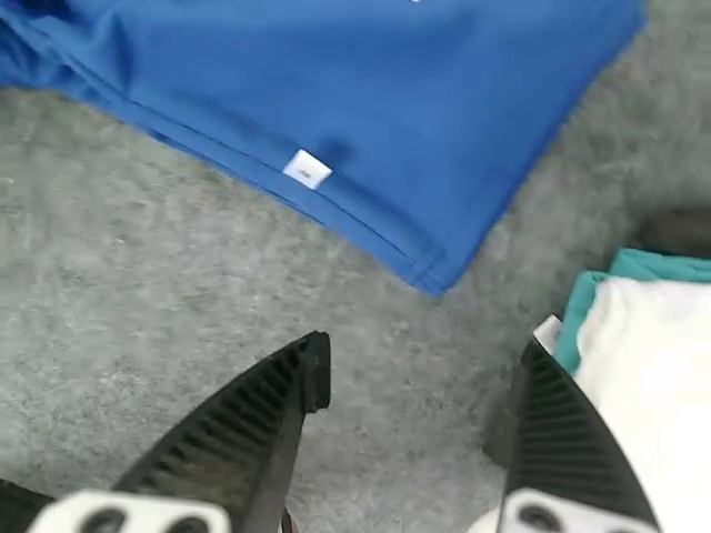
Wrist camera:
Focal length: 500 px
Query: Depth to the spot at (497,100), please.
(A) 72 centimeters
(B) 21 centimeters
(C) 133 centimeters
(D) 39 centimeters
Result: B
Query: Where along the depth axis is the spot at (163,173), counting from the camera?
(A) 11 centimeters
(B) 22 centimeters
Result: B
Query: What's the distance to the spot at (659,182) from the camera position?
(A) 35 centimeters
(B) 23 centimeters
(C) 15 centimeters
(D) 54 centimeters
Result: B
Query: Which one is closer to the lens, the spot at (638,263) or the spot at (130,459), in this image?
(A) the spot at (638,263)
(B) the spot at (130,459)
Result: A
Query: Tell me if the spot at (231,218) is beyond 10 centimeters from the camera.
(A) No
(B) Yes
Result: B
Query: Looking at this photo, what's the depth of the spot at (496,184)?
(A) 15 centimeters
(B) 22 centimeters
Result: B
